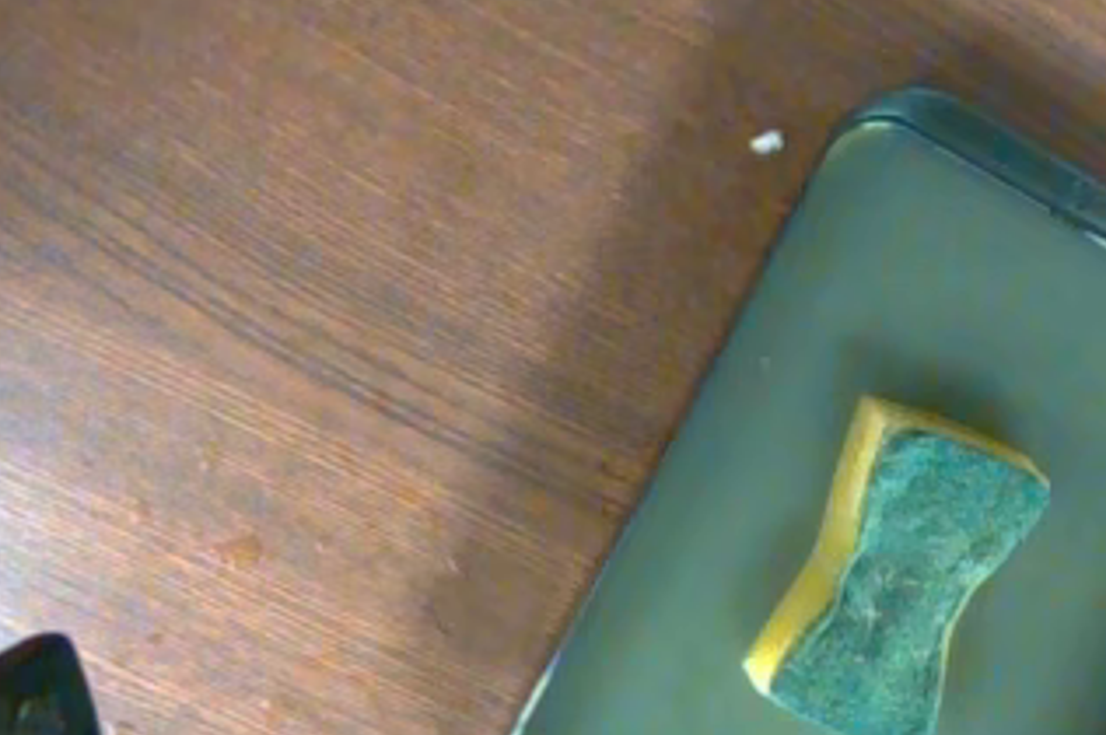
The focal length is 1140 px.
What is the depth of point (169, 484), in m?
0.34
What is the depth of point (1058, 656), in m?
0.36
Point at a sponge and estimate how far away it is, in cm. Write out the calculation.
Location: (932, 491)
Endpoints: (830, 731), (964, 427)
Span in the image = sqrt((964 - 830)**2 + (731 - 427)**2) = 332 px
True span ~ 9.7 cm
Distance = focal length * true span / span in the image = 1140 * 9.7 / 332 = 33.3 cm
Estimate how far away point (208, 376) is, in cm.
33.4
